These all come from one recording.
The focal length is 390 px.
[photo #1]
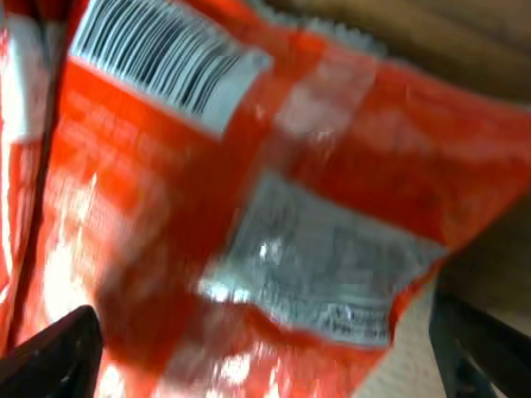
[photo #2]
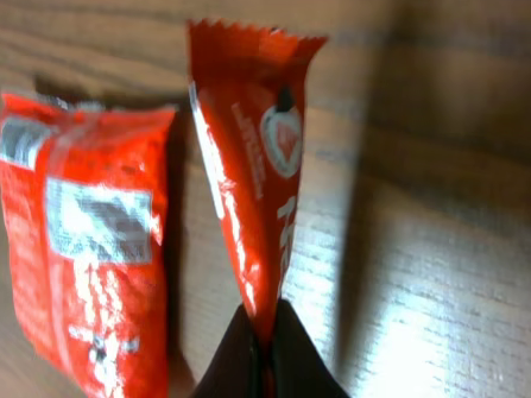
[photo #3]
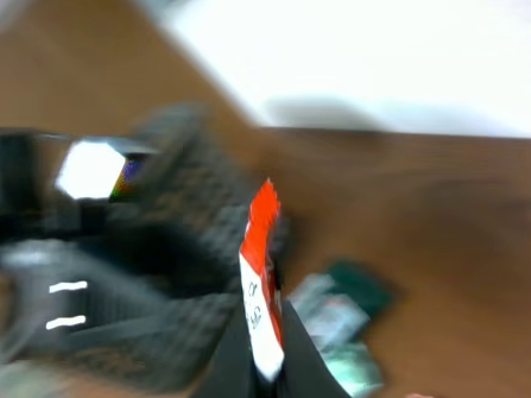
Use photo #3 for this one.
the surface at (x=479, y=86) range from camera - 46.7 cm
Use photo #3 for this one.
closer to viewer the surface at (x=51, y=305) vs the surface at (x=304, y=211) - the surface at (x=51, y=305)
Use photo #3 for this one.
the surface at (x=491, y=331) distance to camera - 38.0 cm
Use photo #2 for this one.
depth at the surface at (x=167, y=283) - 17.6 cm
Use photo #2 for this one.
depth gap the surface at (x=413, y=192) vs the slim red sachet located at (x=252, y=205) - 4.6 cm
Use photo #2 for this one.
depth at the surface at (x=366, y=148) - 12.0 cm
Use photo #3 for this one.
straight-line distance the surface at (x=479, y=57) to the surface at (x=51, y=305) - 47.6 cm
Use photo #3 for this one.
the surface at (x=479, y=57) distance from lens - 43.2 cm
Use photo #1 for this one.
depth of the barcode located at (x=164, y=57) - 7.7 cm
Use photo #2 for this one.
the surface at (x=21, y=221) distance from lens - 17.2 cm
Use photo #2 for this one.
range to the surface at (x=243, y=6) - 13.1 cm
